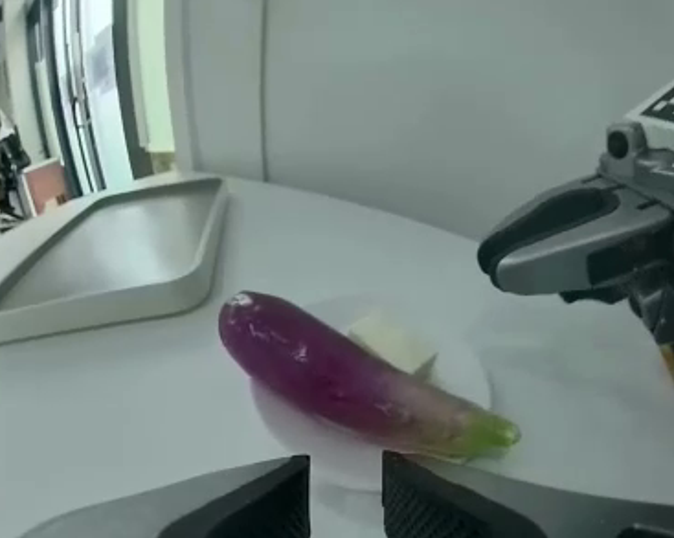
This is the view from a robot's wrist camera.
Prompt: Using depth, how far is the surface at (371, 529) from the surface at (375, 254), in inches? Round it. Number only.
Response: 11

Prompt: How do the surface at (533, 500) and the surface at (371, 529) compare, which is closer to the camera?
Response: surface at (533, 500)

Prompt: The surface at (298, 357) is how far from the camera, in inches? Round it. Number only.
Response: 5

Prompt: Between the surface at (298, 357) and the surface at (241, 476), what's the distance, in inches? Round it. Number only.
Response: 3

